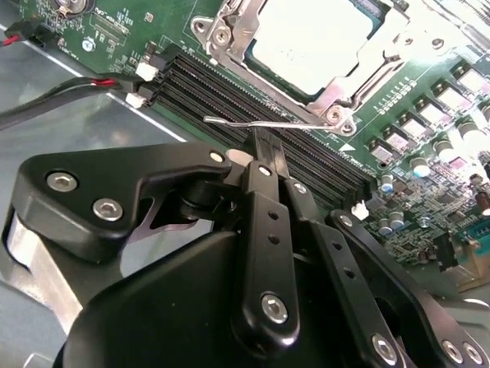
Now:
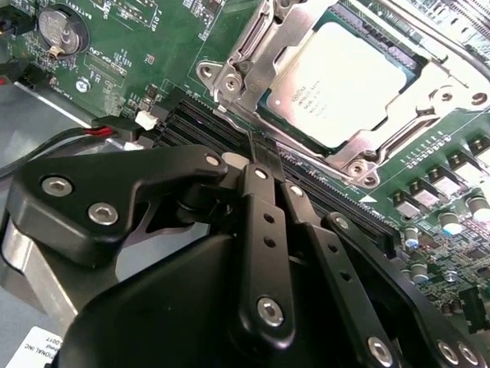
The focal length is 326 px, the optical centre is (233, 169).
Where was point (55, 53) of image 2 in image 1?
[64, 13]
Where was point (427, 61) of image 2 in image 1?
[390, 8]
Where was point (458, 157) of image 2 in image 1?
[423, 101]
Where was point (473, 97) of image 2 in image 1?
[433, 43]
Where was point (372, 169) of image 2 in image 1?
[348, 115]
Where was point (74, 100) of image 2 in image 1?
[80, 60]
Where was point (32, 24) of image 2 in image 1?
out of view
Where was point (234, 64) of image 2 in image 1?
[224, 17]
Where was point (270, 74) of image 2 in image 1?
[254, 25]
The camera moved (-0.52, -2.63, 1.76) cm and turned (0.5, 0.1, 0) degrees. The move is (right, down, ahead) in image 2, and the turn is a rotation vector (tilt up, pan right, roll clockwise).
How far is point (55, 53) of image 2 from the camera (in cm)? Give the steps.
Match in image 1: (64, 13)
Lens distortion: small
Corrected for the turn = (64, 13) rotated by (-0.5, -0.1, 0) degrees = (64, 16)
Disparity in y = 16 - 53 = -37 px
Pixels from centre = 16 - 169 = -153 px
Depth = (focal length * move down - pixels from centre * move ahead) / disparity = (326 * (-2.63) - (-153) * 1.76) / (-37) = (-857.38 - (-269.28)) / (-37) = -588.1 / (-37) = 15.9 cm
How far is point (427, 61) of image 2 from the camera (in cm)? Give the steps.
Match in image 1: (390, 8)
Lens distortion: small
Corrected for the turn = (390, 8) rotated by (-0.5, -0.1, 0) degrees = (389, 12)
Disparity in y = 12 - 61 = -49 px
Pixels from centre = 12 - 169 = -157 px
Depth = (focal length * move down - pixels from centre * move ahead) / disparity = (326 * (-2.63) - (-157) * 1.76) / (-49) = (-857.38 - (-276.32)) / (-49) = -581.06 / (-49) = 11.9 cm
